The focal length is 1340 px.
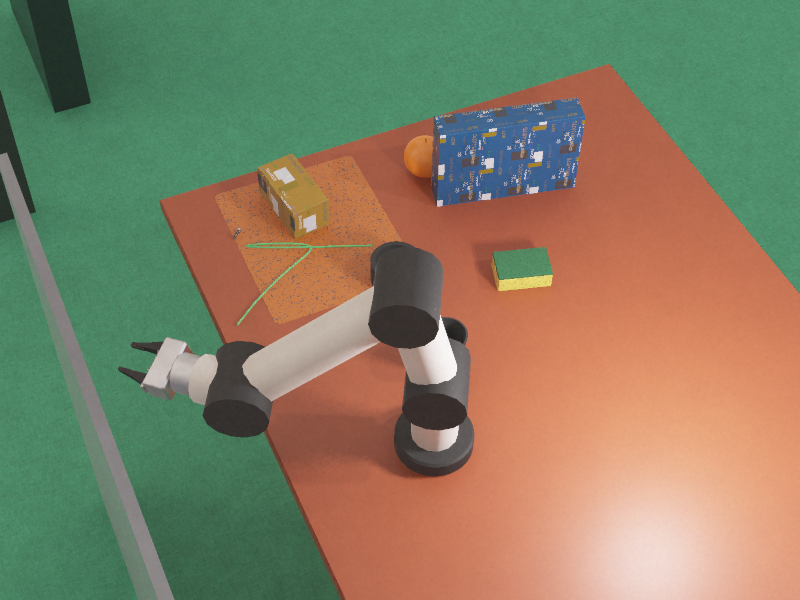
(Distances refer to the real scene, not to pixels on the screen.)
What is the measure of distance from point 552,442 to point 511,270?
348mm

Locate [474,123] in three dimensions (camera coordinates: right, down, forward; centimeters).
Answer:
(13.5, -32.0, 242.0)

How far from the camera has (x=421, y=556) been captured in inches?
81.46

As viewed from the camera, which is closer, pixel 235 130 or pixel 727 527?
pixel 727 527

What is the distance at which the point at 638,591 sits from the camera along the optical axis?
2.04m

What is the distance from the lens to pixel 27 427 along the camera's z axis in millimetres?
3305

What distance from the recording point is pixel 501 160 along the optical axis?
2.48 metres

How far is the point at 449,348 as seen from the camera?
6.554ft

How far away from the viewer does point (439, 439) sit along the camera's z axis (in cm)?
212.3

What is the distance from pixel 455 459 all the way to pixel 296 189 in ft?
2.07

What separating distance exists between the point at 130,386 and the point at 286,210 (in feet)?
3.65

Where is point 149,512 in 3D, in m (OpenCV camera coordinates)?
(-0.592, 0.502, 3.157)

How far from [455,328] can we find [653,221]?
506mm

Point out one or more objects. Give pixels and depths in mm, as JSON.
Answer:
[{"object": "sponge", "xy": [522, 268], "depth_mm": 2396}]

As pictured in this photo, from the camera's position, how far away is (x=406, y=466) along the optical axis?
216.7cm

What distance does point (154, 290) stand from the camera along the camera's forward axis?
3.59m

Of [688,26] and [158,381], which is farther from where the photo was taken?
[688,26]

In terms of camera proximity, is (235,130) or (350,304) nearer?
(350,304)
